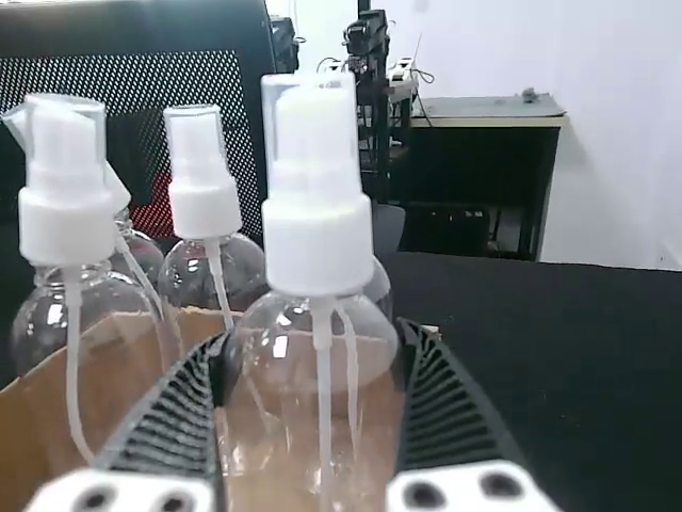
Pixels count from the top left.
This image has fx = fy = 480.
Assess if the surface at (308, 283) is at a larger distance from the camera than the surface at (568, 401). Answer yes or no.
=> No.
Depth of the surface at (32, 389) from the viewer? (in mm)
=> 139 millimeters.
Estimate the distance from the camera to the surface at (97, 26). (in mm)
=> 393 millimeters.
